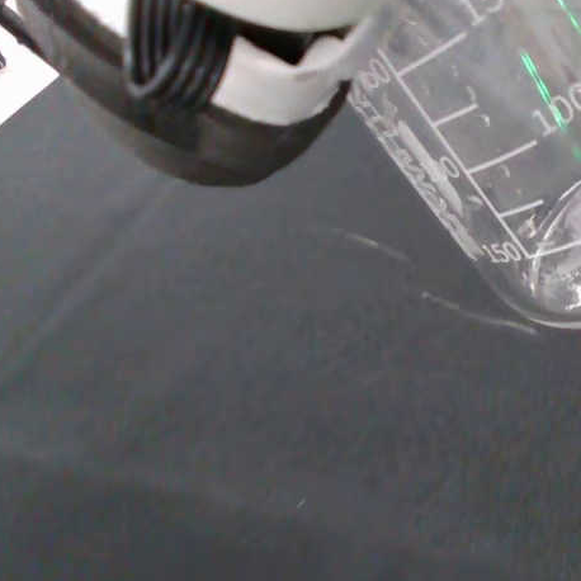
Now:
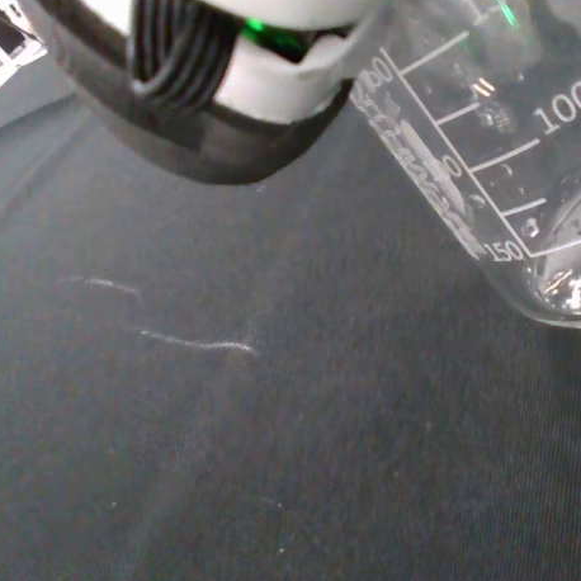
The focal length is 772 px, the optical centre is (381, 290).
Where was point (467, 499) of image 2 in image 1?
out of view
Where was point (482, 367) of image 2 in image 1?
out of view
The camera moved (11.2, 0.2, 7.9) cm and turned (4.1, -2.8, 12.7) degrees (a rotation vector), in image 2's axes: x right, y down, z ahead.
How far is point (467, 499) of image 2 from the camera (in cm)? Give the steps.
In image 1: out of view, so can't triangulate
Depth ≈ 13.9 cm
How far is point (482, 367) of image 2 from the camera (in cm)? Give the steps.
In image 1: out of view, so can't triangulate
Depth ≈ 16.0 cm
